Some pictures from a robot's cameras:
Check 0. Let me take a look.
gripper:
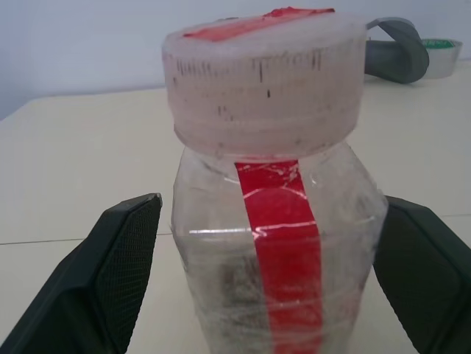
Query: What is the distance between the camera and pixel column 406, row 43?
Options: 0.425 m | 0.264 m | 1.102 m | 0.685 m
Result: 0.425 m
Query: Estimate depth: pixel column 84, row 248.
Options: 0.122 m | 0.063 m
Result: 0.063 m
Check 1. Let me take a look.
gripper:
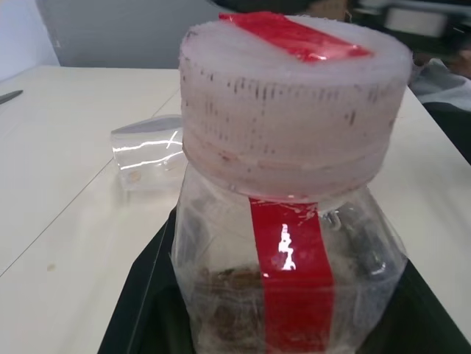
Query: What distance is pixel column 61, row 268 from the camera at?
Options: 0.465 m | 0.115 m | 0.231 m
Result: 0.231 m
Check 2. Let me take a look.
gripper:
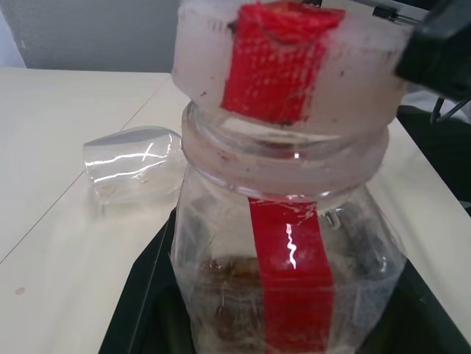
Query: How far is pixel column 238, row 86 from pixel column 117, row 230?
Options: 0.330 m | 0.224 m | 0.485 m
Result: 0.224 m
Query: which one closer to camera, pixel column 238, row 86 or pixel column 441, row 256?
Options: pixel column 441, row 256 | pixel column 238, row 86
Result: pixel column 238, row 86
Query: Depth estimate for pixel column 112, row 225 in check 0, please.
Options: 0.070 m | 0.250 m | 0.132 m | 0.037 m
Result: 0.070 m
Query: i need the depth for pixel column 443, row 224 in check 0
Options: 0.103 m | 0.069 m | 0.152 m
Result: 0.069 m
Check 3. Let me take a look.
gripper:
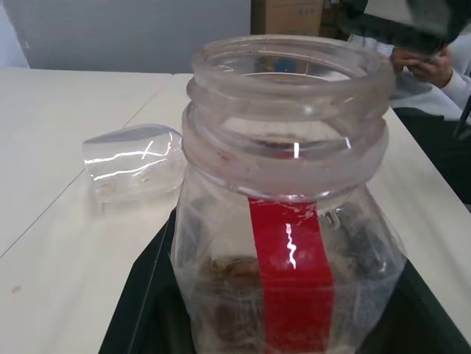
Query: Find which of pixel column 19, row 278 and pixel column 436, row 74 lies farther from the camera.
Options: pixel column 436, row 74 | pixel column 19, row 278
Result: pixel column 436, row 74
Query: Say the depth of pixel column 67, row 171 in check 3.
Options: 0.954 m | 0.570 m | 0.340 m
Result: 0.340 m
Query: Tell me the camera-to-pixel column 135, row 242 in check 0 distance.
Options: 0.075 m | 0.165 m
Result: 0.075 m
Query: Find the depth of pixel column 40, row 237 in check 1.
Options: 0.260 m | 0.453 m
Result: 0.260 m
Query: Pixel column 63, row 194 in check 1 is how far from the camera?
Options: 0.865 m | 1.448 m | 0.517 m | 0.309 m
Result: 0.309 m
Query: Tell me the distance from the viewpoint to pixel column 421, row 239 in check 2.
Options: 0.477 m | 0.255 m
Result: 0.255 m
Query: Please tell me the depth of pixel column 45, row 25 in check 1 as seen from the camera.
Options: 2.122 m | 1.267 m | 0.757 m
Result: 0.757 m
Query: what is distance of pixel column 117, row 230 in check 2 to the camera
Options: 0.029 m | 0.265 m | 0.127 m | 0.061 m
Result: 0.265 m
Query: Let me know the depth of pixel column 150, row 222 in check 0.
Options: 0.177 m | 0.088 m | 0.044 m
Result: 0.088 m
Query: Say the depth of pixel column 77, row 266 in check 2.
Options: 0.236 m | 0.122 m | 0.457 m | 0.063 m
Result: 0.236 m
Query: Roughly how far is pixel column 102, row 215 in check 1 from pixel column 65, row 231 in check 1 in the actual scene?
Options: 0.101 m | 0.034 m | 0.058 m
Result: 0.034 m
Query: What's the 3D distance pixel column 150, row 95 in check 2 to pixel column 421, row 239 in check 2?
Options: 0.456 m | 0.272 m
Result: 0.456 m
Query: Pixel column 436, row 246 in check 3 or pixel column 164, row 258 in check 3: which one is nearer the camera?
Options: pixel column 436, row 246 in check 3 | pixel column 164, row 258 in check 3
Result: pixel column 164, row 258 in check 3
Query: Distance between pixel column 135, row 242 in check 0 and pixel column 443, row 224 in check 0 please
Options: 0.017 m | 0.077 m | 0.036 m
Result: 0.077 m
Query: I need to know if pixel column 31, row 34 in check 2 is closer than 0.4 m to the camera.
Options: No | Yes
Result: No
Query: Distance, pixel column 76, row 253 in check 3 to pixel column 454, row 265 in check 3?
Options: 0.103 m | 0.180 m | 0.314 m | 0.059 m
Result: 0.314 m
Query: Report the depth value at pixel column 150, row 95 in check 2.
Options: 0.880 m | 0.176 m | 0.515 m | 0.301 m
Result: 0.515 m
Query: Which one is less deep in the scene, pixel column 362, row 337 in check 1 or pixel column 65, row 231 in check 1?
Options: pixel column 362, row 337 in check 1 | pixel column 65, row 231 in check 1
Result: pixel column 362, row 337 in check 1
